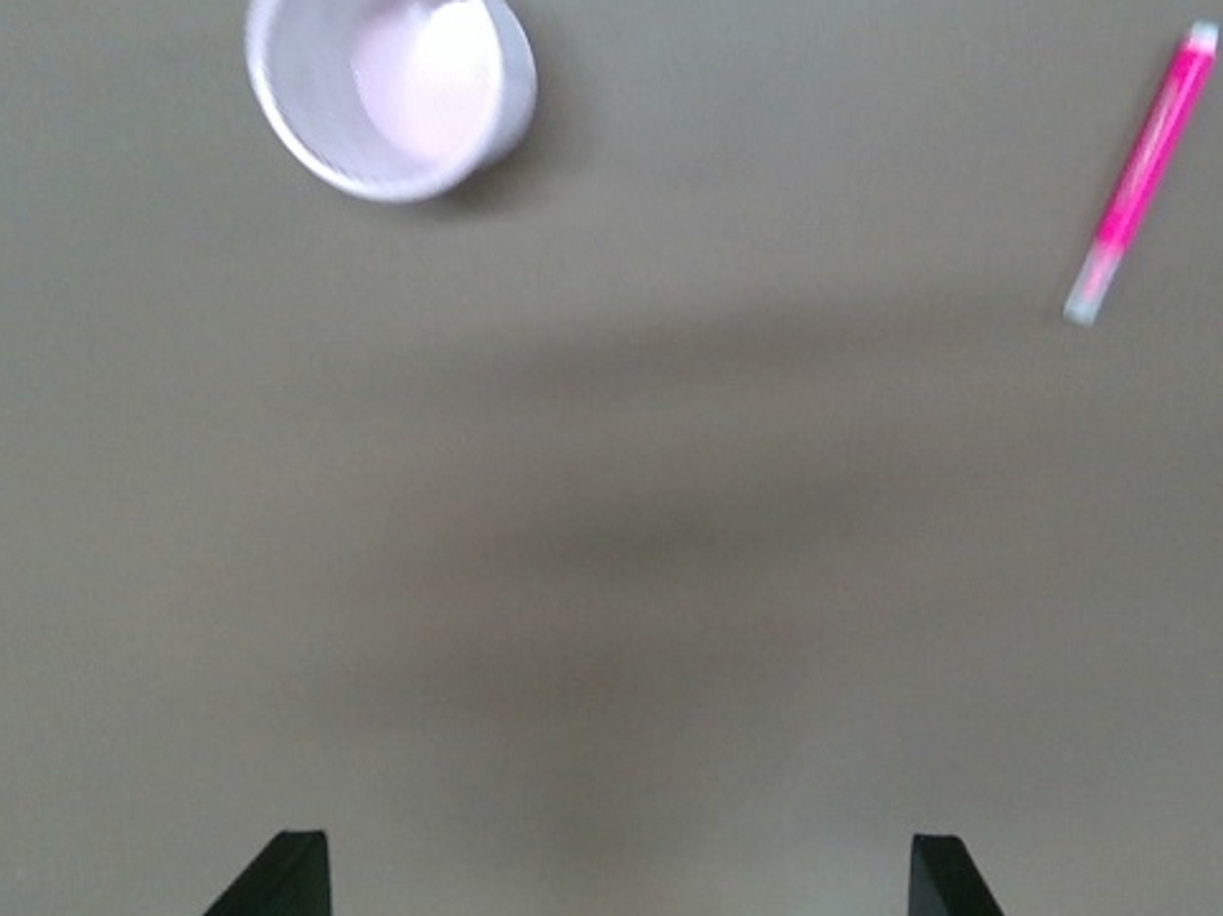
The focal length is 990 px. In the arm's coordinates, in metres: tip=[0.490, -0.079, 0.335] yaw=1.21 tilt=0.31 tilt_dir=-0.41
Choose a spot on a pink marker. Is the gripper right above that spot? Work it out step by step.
Pink marker: at (1181, 87)
Where the gripper would land: (671, 348)
Error right in the picture ≈ 0.223 m
Error up in the picture ≈ 0.113 m
Picture right, in the arm's axes = (cos(yaw), sin(yaw)) = (cos(1.21), sin(1.21)) = (0.353, 0.936)
Picture up, in the arm's axes = (-sin(yaw), cos(yaw)) = (-0.936, 0.353)
Move = error right × picture right + error up × picture up = 0.223 × (0.353, 0.936) + 0.113 × (-0.936, 0.353) = (-0.027, 0.249) m
Target = tip + move = (0.490, -0.079) + (-0.027, 0.249) = (0.463, 0.170) m
Length of the move = √((-0.027)² + 0.249²) = 0.250 m
Lined up (within 0.02 m)? 0.250 ≥ 0.02, so no
